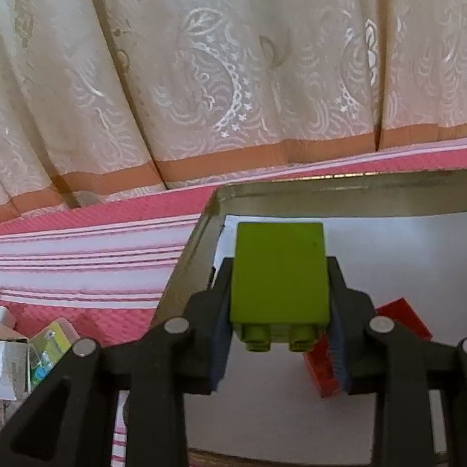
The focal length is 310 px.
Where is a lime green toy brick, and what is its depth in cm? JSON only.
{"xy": [281, 278], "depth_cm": 9.7}
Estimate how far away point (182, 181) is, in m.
0.371
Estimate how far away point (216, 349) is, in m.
0.073
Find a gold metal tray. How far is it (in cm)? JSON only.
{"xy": [370, 189], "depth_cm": 24.4}
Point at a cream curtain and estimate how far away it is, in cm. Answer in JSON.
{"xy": [212, 19], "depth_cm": 26.9}
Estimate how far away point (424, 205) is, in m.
0.245
